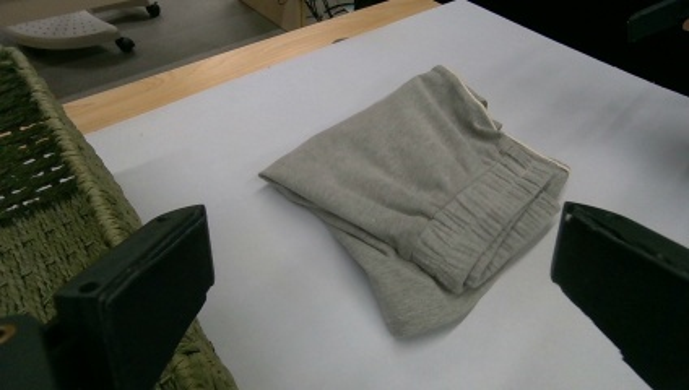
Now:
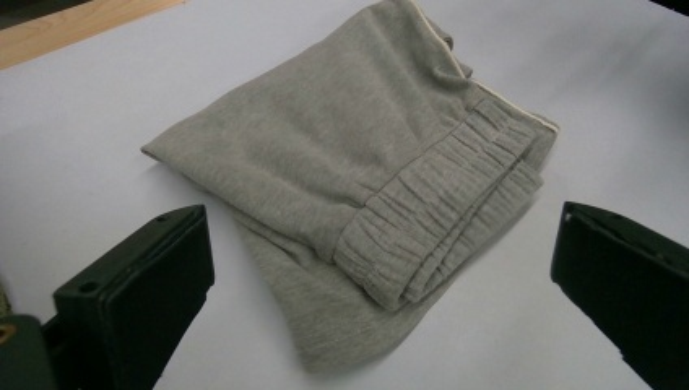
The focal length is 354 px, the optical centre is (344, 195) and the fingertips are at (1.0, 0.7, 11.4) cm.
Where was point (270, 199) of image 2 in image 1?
[366, 210]
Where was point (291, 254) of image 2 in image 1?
[382, 251]
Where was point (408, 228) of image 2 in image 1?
[466, 234]
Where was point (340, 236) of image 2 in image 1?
[418, 238]
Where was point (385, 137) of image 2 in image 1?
[443, 170]
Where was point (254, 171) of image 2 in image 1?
[348, 192]
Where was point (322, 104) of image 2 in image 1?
[391, 146]
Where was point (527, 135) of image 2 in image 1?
[547, 173]
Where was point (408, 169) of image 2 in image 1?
[463, 194]
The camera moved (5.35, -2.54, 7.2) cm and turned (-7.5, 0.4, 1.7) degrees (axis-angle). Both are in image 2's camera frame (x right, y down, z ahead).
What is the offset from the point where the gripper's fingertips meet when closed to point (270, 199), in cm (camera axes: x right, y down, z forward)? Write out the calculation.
Match in image 1: (366, 210)
Lens distortion: small
Corrected for the turn = (366, 210) rotated by (7.5, -0.4, -1.7) degrees = (363, 163)
Disparity in x = 363 - 270 = 93 px
Pixels from centre = 363 - 344 = 19 px
Depth = (focal length × move right - pixels from centre × move ahead) / disparity = (354 × 5.35 - 19 × 7.2) / 93 = (1893.9 - 136.8) / 93 = 1757.1 / 93 = 18.9 cm
Right of the camera = (x - centre x) × depth / focal length = (270 - 344) × 18.9 / 354 = -4.0 cm
Down from the camera = (y - centre y) × depth / focal length = (199 - 195) × 18.9 / 354 = 0.2 cm
Offset = (right, down, depth) - fingertips = (-4.0, 0.2, 18.9) - (1.0, 0.7, 11.4) = (-5.0, -0.5, 7.5) cm
Between the fingers? no
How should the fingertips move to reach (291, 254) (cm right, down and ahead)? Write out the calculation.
Match in image 1: (382, 251)
Lens distortion: small
Corrected for the turn = (382, 251) rotated by (7.5, -0.4, -1.7) degrees = (380, 203)
Disparity in x = 380 - 291 = 89 px
Pixels from centre = 380 - 344 = 36 px
Depth = (focal length × move right - pixels from centre × move ahead) / disparity = (354 × 5.35 - 36 × 7.2) / 89 = (1893.9 - 259.2) / 89 = 1634.7 / 89 = 18.4 cm
Right of the camera = (x - centre x) × depth / focal length = (291 - 344) × 18.4 / 354 = -2.8 cm
Down from the camera = (y - centre y) × depth / focal length = (254 - 195) × 18.4 / 354 = 3.1 cm
Offset = (right, down, depth) - fingertips = (-2.8, 3.1, 18.4) - (1.0, 0.7, 11.4) = (-3.8, 2.4, 7.0) cm
Between the fingers? no
